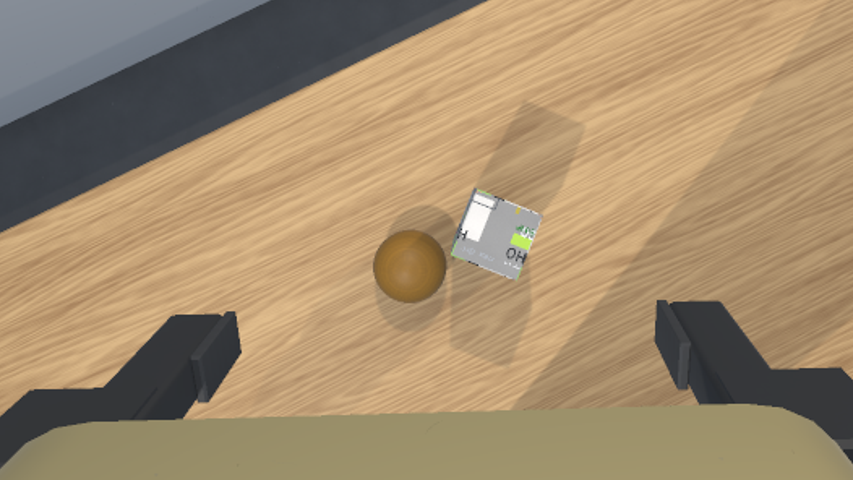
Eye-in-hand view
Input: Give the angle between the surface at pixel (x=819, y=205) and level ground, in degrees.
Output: 0
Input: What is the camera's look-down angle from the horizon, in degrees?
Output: 84
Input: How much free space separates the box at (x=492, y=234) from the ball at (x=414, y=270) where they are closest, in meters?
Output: 0.009
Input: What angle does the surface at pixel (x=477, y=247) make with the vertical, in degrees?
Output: 90
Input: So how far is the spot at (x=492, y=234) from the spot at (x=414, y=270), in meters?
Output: 0.079
